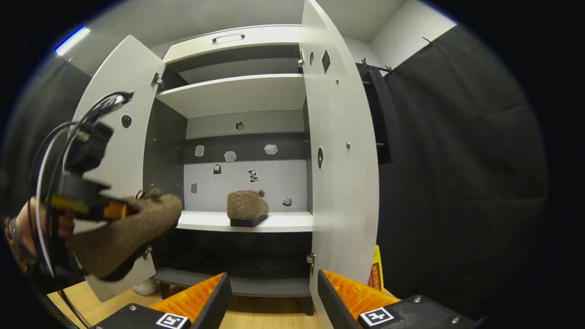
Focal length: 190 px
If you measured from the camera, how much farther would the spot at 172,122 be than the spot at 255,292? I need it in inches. 9.0
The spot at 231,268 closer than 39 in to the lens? Yep
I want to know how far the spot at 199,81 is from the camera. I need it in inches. 26.2
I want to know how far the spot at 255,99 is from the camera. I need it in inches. 24.8
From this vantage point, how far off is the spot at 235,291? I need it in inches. 13.7
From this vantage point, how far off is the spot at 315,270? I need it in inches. 13.3
